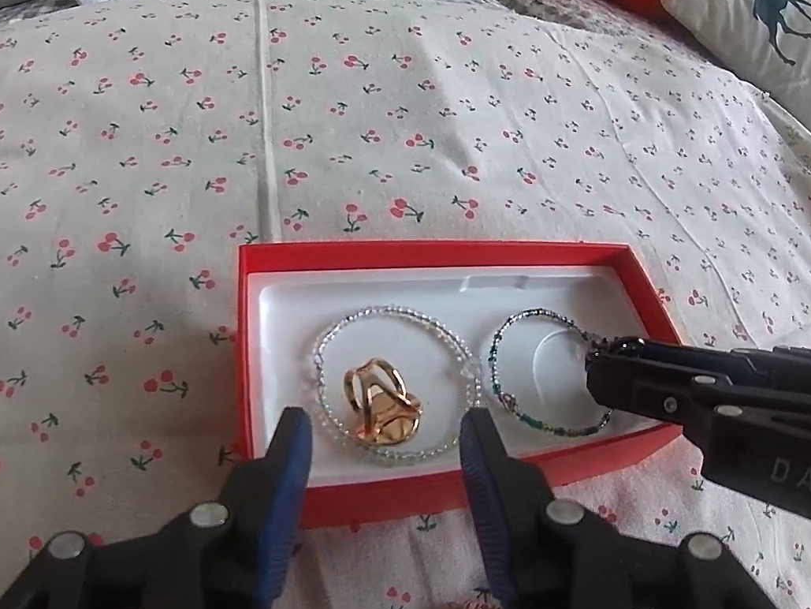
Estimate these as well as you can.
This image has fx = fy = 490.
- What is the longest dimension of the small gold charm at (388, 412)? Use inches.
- Roughly 1.2 inches.
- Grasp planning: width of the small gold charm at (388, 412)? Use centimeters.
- Roughly 2.0 centimeters.
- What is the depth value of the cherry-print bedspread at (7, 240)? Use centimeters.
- Roughly 20.5 centimeters.
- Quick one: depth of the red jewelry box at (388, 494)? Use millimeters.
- Roughly 135 millimeters.
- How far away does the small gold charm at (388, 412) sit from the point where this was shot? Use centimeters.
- Roughly 15.3 centimeters.
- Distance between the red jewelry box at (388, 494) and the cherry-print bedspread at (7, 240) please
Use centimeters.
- Roughly 23.6 centimeters.
